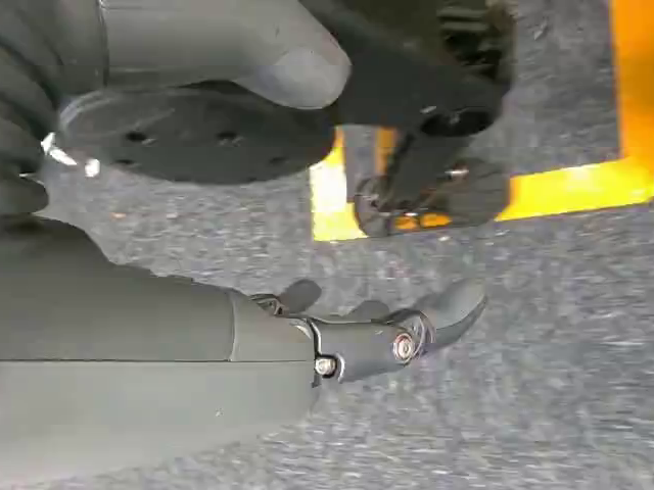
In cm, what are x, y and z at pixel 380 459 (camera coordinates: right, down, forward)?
(8.0, 31.8, 64.4)

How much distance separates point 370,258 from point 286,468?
1.195 ft

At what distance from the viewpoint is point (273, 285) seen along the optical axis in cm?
72.9

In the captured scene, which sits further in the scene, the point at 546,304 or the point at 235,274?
the point at 235,274

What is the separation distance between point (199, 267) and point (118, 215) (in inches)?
8.29

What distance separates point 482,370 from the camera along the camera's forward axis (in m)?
0.592

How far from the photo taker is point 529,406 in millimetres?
563

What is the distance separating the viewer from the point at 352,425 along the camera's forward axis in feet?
2.189

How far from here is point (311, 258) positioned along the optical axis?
70.1cm

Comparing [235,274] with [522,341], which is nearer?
[522,341]

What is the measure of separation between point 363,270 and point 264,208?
19.7 centimetres

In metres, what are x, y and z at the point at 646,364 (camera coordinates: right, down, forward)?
(0.398, 0.150, 0.514)

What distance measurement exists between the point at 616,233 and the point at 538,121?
0.179m

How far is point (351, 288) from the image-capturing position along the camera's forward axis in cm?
67.4

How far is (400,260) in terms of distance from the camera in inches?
25.35

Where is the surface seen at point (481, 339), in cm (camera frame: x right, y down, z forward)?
(21.4, 13.1, 59.5)

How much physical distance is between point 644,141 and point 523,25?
0.739ft

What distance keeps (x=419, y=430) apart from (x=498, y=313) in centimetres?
20.3

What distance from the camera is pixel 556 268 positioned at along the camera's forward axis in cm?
56.0

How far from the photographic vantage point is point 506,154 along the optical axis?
0.591 m
